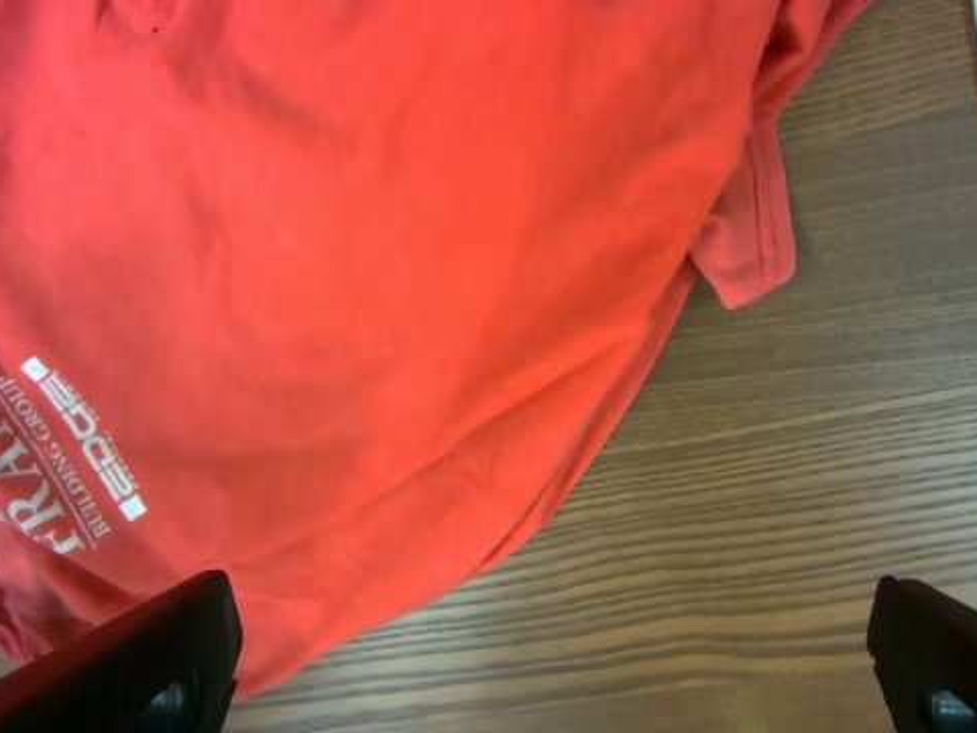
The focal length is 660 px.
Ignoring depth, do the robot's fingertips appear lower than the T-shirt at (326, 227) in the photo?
Yes.
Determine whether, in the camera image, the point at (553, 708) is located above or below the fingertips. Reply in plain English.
In the camera image, the point at (553, 708) is below the fingertips.
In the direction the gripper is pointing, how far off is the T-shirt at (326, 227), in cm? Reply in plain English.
In the gripper's forward direction, the gap from the tips to the T-shirt at (326, 227) measures 23.0cm.
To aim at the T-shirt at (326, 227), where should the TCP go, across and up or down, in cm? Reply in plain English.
To point right at the T-shirt at (326, 227), I need to shift 11.2cm to the left and 0.3cm up.
